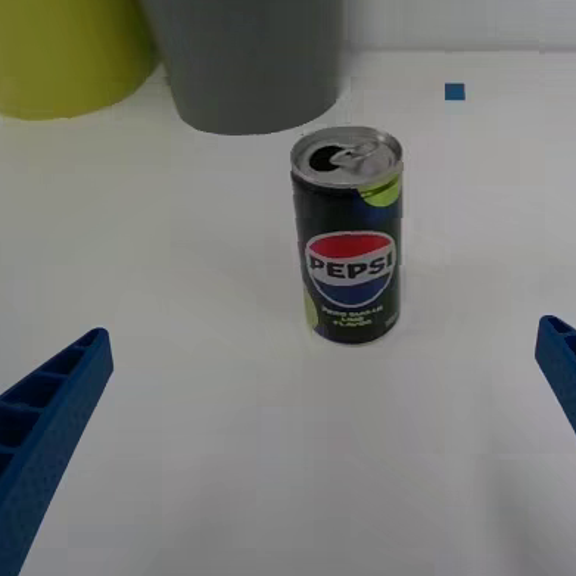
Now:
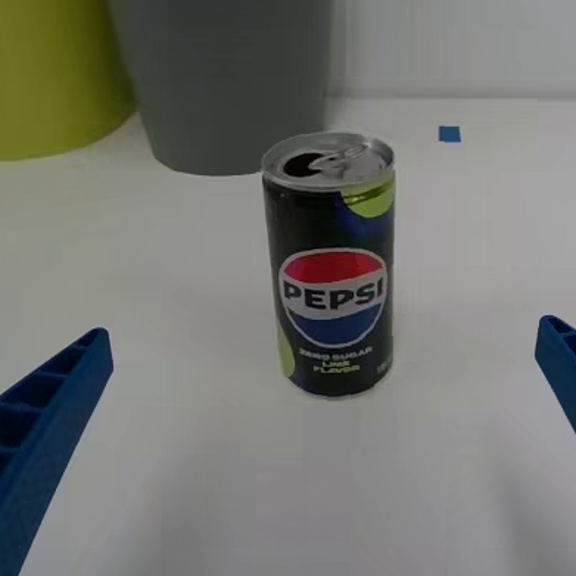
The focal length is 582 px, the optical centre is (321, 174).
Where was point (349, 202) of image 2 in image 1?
[365, 196]
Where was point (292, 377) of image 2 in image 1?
[315, 328]
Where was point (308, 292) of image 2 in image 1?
[330, 265]
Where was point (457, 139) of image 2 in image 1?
[462, 97]
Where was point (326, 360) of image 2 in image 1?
[344, 316]
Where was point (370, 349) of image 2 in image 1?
[381, 308]
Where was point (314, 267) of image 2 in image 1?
[335, 245]
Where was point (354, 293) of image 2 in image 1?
[367, 266]
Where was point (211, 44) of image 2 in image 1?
[232, 17]
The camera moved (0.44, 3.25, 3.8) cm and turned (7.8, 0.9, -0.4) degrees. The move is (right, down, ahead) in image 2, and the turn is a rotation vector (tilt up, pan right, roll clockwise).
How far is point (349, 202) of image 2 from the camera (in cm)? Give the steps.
Match in image 1: (365, 196)
Lens distortion: small
With the camera's turn undone = (365, 196) rotated by (-7.8, -0.9, 0.4) degrees = (356, 276)
Shift in y = 276 - 202 = 74 px
Pixels from centre = 276 - 174 = 102 px
Depth = (focal length · move down - pixels from centre · move ahead) / shift = (582 · 3.25 - 102 · 3.8) / 74 = (1891.5 - 387.6) / 74 = 1503.9 / 74 = 20.3 cm
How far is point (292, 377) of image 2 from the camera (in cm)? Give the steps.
Match in image 1: (315, 328)
Lens distortion: small
With the camera's turn undone = (315, 328) rotated by (-7.8, -0.9, 0.4) degrees = (304, 416)
Shift in y = 416 - 377 = 39 px
Pixels from centre = 416 - 174 = 242 px
Depth = (focal length · move down - pixels from centre · move ahead) / shift = (582 · 3.25 - 242 · 3.8) / 39 = (1891.5 - 919.6) / 39 = 971.9 / 39 = 24.9 cm
